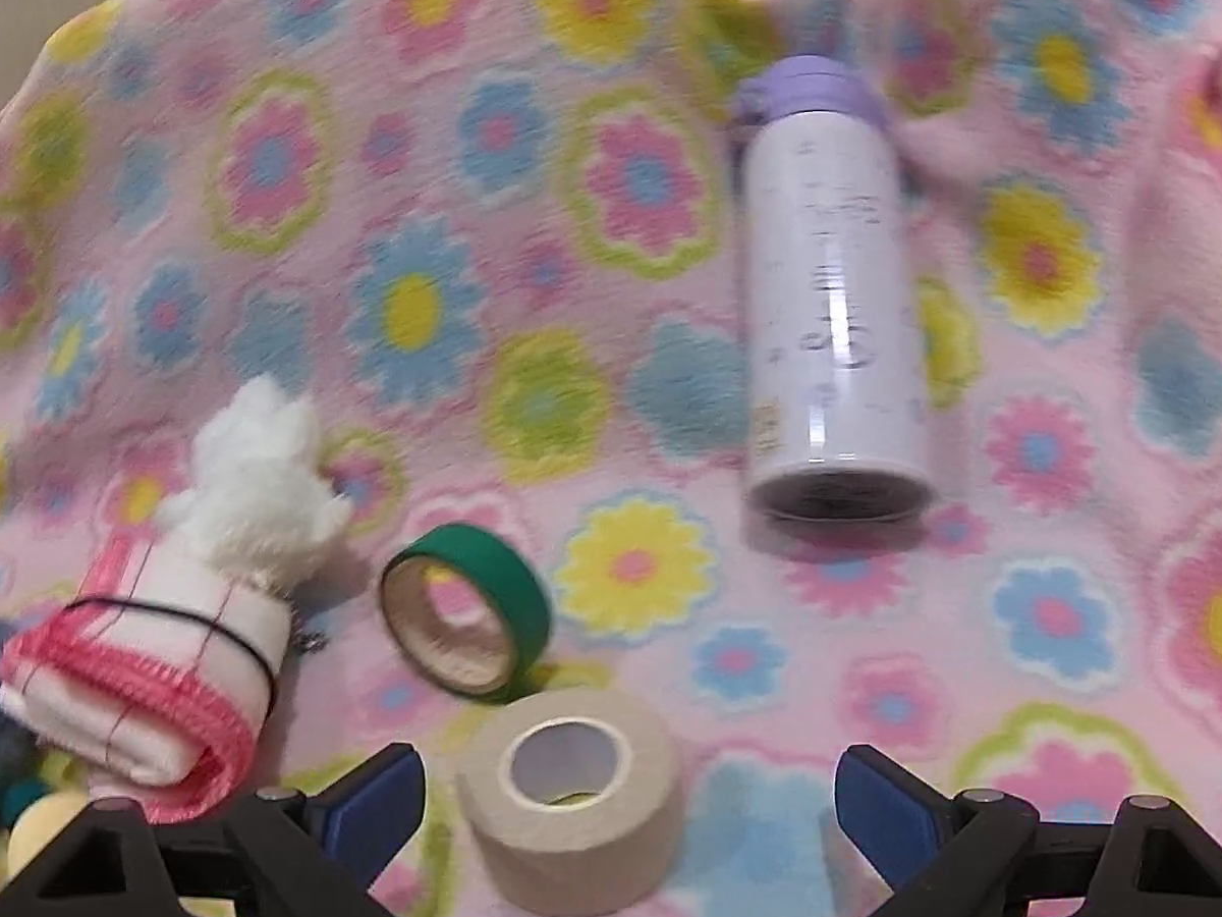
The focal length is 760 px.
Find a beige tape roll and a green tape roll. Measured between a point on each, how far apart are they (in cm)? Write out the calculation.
Beige tape roll: at (572, 814), depth ≈ 13.7 cm
Green tape roll: at (465, 627), depth ≈ 22.5 cm
Gap across the image ≈ 4.9 cm
Depth gap = 22.5 - 13.7 = 8.8 cm
Distance = sqrt(gap across the image^2 + depth gap^2) = sqrt(4.9^2 + 8.8^2) = 10.1 cm
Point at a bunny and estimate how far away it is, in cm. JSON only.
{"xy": [256, 494], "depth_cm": 21.8}
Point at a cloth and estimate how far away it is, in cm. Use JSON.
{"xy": [148, 682], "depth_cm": 15.1}
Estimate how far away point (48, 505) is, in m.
0.286
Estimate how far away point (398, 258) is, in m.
0.271
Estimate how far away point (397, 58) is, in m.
0.246
